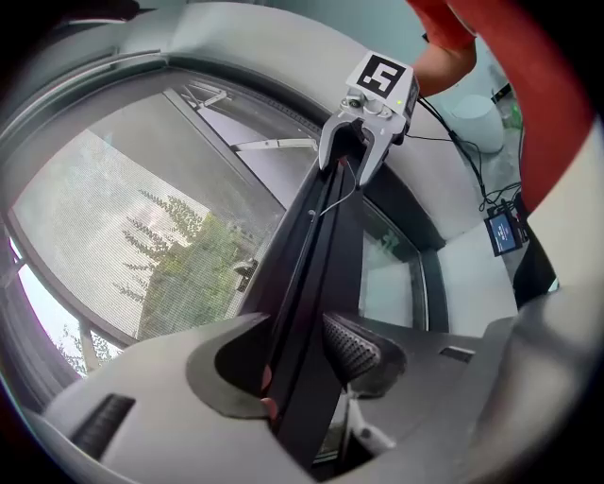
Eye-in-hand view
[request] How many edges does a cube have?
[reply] 12
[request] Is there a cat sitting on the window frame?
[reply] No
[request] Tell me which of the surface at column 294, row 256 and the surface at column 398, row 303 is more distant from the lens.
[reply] Given the surface at column 294, row 256 and the surface at column 398, row 303, the farther one from the lens is the surface at column 398, row 303.
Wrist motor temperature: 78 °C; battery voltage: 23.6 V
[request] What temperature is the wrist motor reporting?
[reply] 78 °C
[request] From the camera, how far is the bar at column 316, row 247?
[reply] The bar at column 316, row 247 sits 153 mm from the camera.
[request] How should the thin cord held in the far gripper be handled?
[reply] Pull it gently, without snagging it
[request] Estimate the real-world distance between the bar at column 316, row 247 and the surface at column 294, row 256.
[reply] The bar at column 316, row 247 and the surface at column 294, row 256 sit about 28 mm from each other.
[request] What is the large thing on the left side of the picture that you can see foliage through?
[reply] A window
